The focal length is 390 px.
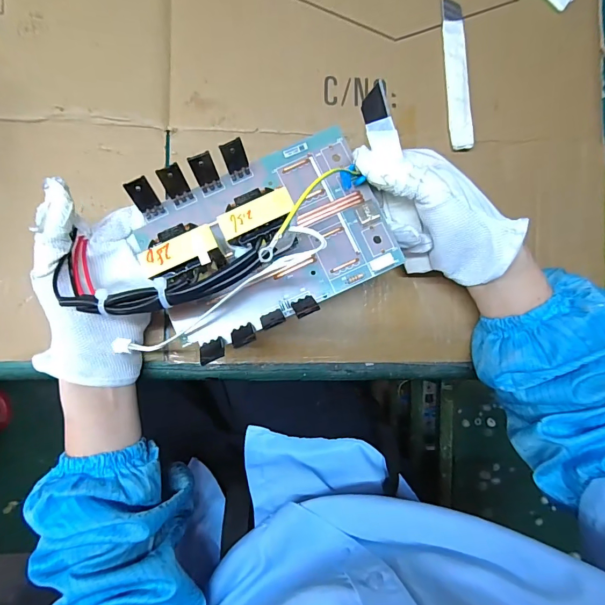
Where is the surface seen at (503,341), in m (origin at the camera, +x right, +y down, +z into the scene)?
(0.159, 0.032, 0.312)

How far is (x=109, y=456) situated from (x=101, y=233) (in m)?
0.17

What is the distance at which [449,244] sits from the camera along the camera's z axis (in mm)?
283

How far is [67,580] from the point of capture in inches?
10.12

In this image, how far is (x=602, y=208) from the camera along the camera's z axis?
0.38 m

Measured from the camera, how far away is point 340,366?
0.35 metres

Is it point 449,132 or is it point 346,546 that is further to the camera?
point 449,132

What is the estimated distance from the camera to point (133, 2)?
33.9 cm

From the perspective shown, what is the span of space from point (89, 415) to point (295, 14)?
382 mm

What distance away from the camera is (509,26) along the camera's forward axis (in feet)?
1.22

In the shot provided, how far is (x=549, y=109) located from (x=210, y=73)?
0.31 metres

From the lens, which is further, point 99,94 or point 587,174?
point 587,174

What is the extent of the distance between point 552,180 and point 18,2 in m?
0.49

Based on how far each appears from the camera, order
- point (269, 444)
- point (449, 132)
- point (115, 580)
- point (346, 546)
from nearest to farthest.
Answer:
1. point (115, 580)
2. point (346, 546)
3. point (449, 132)
4. point (269, 444)

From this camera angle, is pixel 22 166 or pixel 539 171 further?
pixel 539 171

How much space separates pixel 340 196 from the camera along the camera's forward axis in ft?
0.92

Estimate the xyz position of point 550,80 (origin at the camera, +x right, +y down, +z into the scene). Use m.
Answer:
(0.229, -0.205, 0.376)

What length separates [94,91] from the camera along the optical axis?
0.33 meters

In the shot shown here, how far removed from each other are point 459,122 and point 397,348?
21.0 cm

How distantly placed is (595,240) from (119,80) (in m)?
0.45

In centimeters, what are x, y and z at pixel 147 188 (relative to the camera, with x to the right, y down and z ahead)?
(-10.4, -7.5, 25.6)

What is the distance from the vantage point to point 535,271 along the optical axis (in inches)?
11.71

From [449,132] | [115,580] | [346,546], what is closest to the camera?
[115,580]
